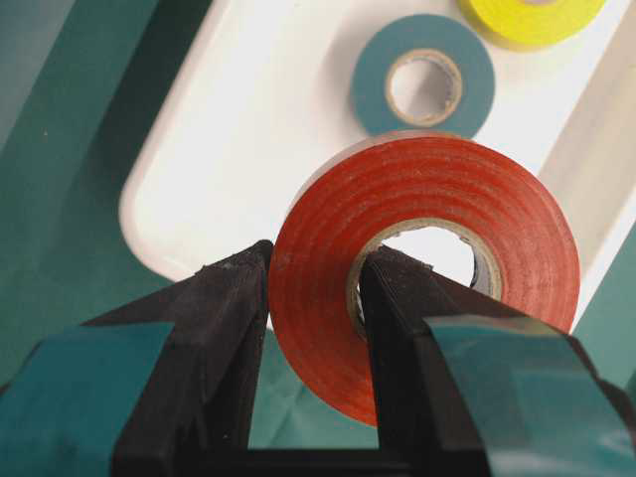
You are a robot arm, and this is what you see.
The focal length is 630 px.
| the spot at pixel (x=593, y=305) vs the spot at pixel (x=188, y=360) closest | the spot at pixel (x=188, y=360) |
| the spot at pixel (x=24, y=200) distance to camera | 34 centimetres |
| closer: the spot at pixel (x=154, y=211) or the spot at pixel (x=500, y=323) | the spot at pixel (x=500, y=323) |
